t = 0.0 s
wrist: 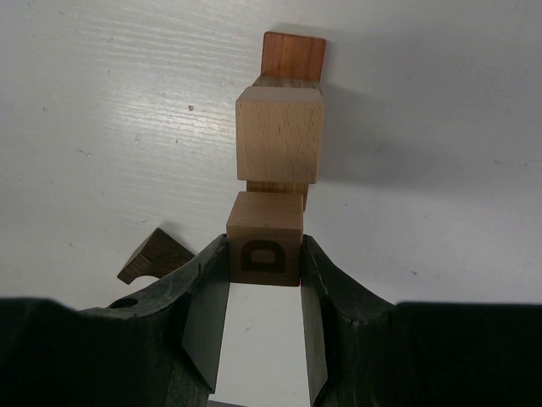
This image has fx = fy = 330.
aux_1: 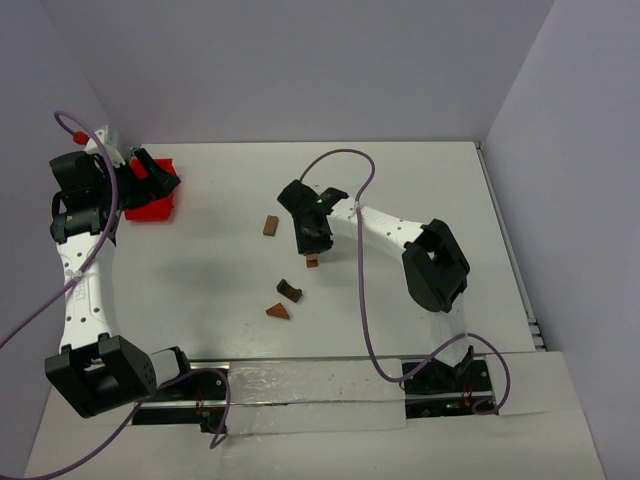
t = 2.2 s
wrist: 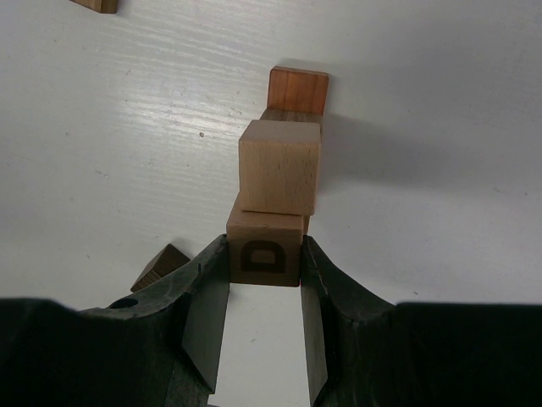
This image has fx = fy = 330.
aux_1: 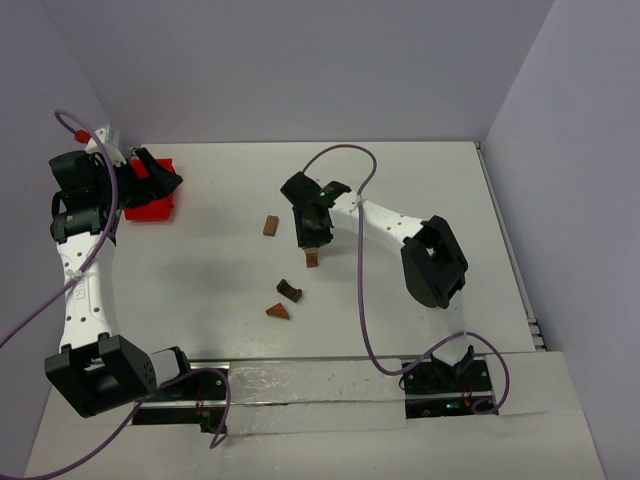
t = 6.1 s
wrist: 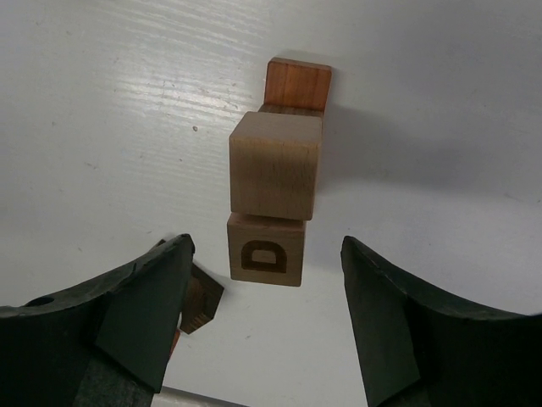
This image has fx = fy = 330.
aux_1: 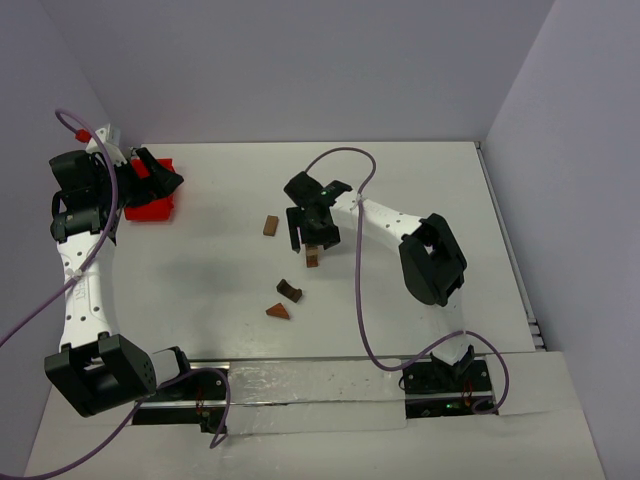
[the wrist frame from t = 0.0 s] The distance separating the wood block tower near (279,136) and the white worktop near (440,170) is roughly 126 mm.
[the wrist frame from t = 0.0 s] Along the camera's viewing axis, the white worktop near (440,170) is 197 mm out.
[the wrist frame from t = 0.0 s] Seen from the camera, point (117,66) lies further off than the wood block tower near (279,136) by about 63 mm.
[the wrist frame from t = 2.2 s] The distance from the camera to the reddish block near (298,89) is 168 mm.
